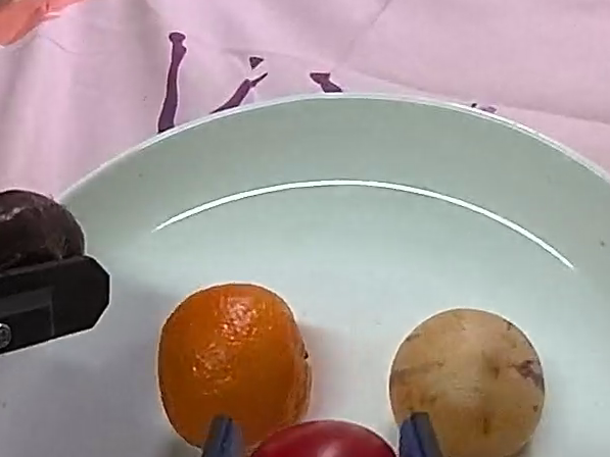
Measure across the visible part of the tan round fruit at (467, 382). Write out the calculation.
Physical span ≈ 4.2 cm
Edge pixels: (410, 333), (532, 438)
Span in pixels = √((532 - 410)² + (438 - 333)²) = 161 px
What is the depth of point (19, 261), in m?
0.139
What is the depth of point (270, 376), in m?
0.155
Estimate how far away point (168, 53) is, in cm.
29.7
